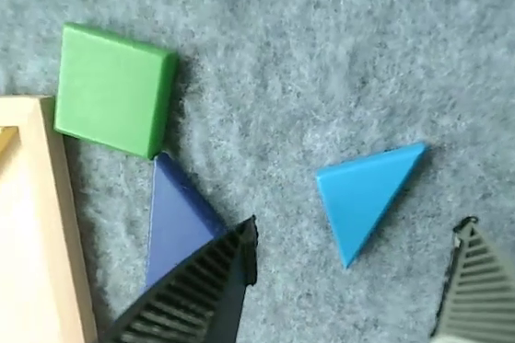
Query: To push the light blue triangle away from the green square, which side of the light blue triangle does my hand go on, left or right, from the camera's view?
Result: left
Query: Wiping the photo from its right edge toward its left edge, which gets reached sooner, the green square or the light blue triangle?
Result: the light blue triangle
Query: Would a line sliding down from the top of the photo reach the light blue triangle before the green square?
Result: no
